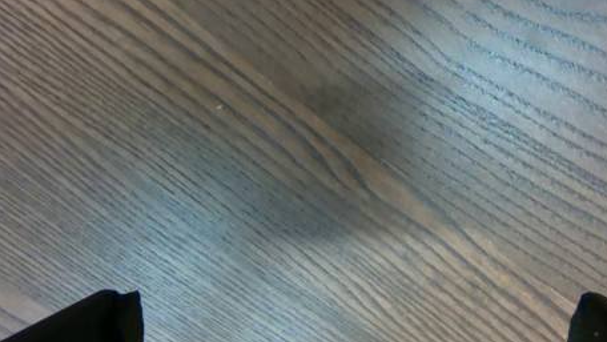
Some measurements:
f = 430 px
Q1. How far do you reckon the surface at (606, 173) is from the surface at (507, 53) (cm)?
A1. 7.0

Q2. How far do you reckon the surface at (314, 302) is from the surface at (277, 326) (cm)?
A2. 2.4

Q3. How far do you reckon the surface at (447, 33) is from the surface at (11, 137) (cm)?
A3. 19.5

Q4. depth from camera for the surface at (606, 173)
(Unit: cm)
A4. 17.7

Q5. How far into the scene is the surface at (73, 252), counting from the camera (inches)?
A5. 8.5

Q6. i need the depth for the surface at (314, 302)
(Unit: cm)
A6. 21.1

